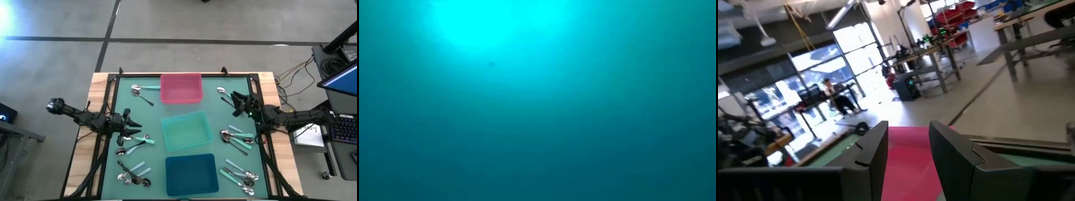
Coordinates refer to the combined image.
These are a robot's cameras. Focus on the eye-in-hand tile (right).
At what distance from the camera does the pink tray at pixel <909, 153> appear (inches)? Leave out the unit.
19.1
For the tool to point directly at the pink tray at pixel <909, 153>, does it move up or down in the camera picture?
down
